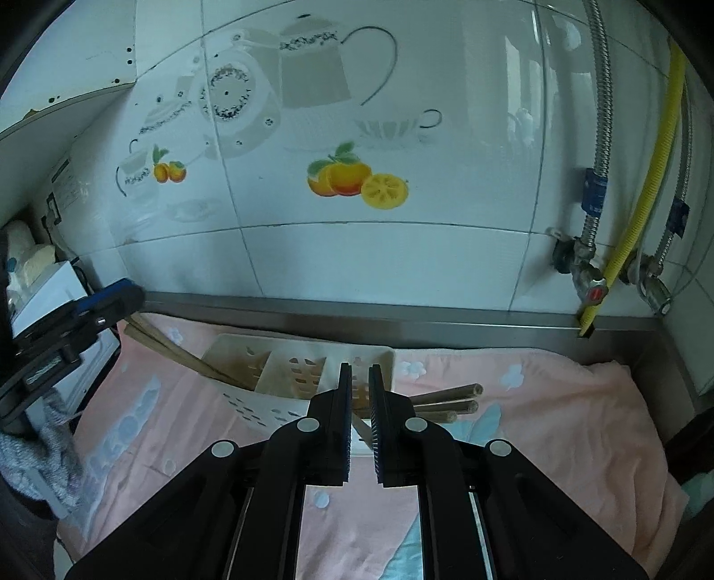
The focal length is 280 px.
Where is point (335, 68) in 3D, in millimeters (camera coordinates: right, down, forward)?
(-18, -207, 176)

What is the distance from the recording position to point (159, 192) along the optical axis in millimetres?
285

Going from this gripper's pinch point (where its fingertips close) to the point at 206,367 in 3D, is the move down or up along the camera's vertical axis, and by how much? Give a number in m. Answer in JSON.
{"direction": "down", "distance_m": 0.027}

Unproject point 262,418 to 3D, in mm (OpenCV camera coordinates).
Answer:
(-102, 126, 269)

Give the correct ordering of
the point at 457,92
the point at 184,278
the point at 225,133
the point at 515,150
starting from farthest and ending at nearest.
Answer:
the point at 184,278 > the point at 225,133 > the point at 515,150 > the point at 457,92

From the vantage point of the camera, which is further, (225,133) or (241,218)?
(241,218)

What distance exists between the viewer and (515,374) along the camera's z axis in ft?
1.06

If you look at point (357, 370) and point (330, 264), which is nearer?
point (357, 370)

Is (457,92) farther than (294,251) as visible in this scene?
No

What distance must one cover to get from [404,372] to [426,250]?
0.17 metres

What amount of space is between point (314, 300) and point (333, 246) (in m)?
0.09

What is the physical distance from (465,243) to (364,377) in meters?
0.17

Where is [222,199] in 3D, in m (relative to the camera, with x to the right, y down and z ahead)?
(-0.160, -0.124, 0.283)

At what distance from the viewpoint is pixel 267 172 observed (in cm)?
25.5

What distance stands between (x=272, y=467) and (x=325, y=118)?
10.27 inches

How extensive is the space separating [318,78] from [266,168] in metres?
0.11

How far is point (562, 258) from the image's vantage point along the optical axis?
237 mm

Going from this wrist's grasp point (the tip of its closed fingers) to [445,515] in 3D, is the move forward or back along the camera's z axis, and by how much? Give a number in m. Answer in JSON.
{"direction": "back", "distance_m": 0.085}

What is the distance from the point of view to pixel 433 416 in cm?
14.2

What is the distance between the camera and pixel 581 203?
0.19 meters

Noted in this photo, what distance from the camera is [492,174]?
0.21 m

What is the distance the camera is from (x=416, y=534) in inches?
8.48

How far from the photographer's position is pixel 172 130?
22.6 cm

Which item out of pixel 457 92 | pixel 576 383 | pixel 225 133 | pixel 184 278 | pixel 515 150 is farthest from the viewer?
pixel 184 278

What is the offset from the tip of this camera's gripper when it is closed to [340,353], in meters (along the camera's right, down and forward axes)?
(-0.017, 0.012, 0.135)

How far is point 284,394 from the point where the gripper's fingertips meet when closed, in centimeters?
17.3

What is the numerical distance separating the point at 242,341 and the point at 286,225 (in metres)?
0.14
